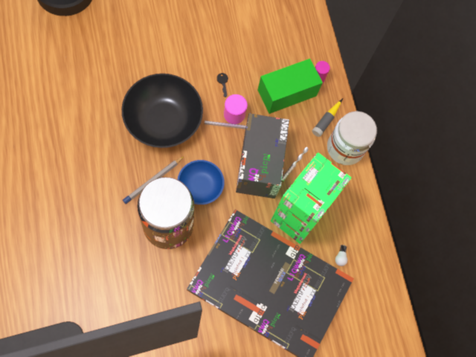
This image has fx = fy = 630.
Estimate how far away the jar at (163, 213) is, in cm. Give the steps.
Actual size ≈ 8.3 cm
Edges: (138, 213), (193, 213)
Size in the image = 193 - 138 = 55 px
Distance = focal length × actual size / size in the image = 630 × 8.3 / 55 = 95.1 cm
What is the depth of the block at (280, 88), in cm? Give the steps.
Actual size ≈ 10.9 cm
Edges: (260, 96), (317, 75)
Size in the image = √((317 - 260)² + (96 - 75)²) = 61 px
Distance = focal length × actual size / size in the image = 630 × 10.9 / 61 = 112.6 cm
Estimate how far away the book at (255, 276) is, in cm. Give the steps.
Actual size ≈ 22.9 cm
Edges: (210, 250), (331, 321)
Size in the image = √((331 - 210)² + (321 - 250)²) = 140 px
Distance = focal length × actual size / size in the image = 630 × 22.9 / 140 = 103.0 cm
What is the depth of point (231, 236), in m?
1.069
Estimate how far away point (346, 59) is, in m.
2.197
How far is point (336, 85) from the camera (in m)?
1.191
